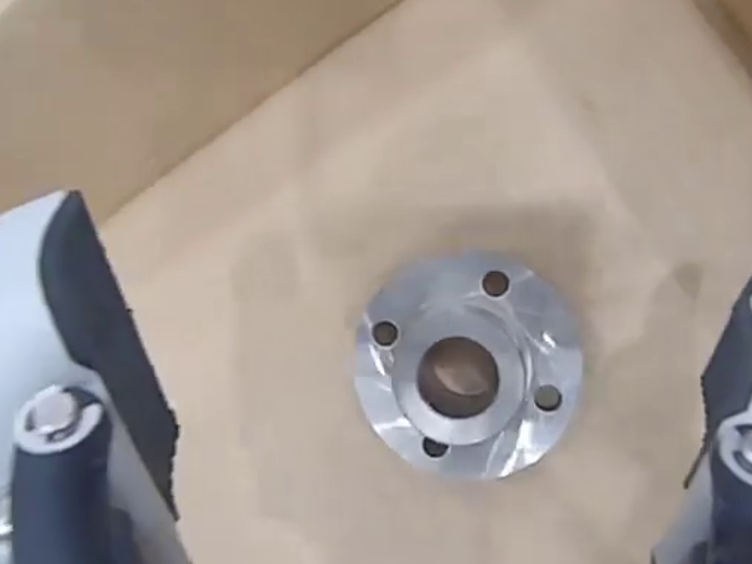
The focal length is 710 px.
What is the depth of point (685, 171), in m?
0.17
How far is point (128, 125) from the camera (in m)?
0.17
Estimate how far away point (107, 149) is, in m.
0.18
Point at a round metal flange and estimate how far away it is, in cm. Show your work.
Pixel: (466, 379)
Edge pixels: (353, 365), (582, 365)
Apparent size = 582 − 353 = 229 px
True size ≈ 5.6 cm
Distance from the camera = focal length × true size ÷ apparent size = 710 × 5.6 ÷ 229 = 17.4 cm
